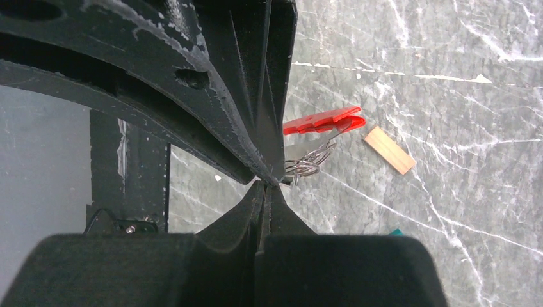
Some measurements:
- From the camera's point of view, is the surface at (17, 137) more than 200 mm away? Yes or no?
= yes
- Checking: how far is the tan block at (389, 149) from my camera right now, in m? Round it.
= 0.38
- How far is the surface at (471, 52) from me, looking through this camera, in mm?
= 364
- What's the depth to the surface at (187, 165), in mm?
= 409
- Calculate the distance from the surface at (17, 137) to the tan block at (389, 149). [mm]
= 544
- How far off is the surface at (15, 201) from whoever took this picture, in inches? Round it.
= 17
